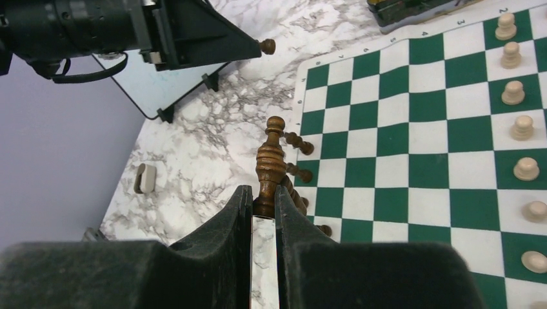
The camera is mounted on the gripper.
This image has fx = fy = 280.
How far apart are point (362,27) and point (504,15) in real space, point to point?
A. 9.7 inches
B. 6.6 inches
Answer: B. 6.6 inches
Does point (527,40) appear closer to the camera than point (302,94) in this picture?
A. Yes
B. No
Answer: A. Yes
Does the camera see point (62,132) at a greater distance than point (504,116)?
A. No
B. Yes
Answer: B. Yes
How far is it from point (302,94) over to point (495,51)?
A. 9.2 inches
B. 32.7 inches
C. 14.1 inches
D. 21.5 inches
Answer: A. 9.2 inches
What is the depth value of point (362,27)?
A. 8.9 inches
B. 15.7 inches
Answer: B. 15.7 inches
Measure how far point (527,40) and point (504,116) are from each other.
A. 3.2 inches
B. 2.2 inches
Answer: A. 3.2 inches
